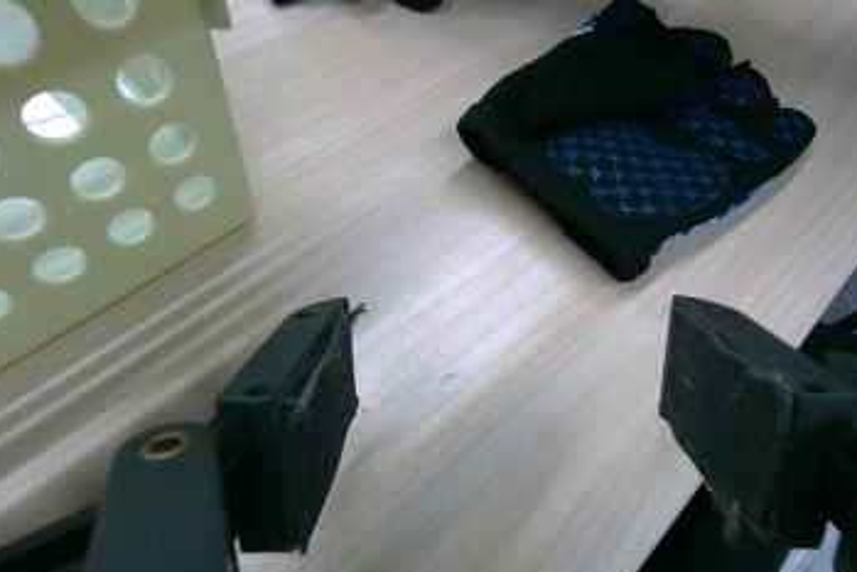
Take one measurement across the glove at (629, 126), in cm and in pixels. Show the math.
Physical size ≈ 7.6 cm
Edge pixels: (548, 52), (724, 212)
Size in pixels = √((724 − 548)² + (212 − 52)²) = 238 px
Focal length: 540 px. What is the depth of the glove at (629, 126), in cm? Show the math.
Depth = focal length × physical size ÷ size in pixels = 540 × 7.6 ÷ 238 = 17.2 cm
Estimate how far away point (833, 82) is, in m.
0.205
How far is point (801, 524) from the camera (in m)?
0.066
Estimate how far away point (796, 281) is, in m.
0.154
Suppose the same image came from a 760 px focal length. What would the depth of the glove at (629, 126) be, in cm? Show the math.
Depth = focal length × physical size ÷ size in pixels = 760 × 7.6 ÷ 238 = 24.3 cm
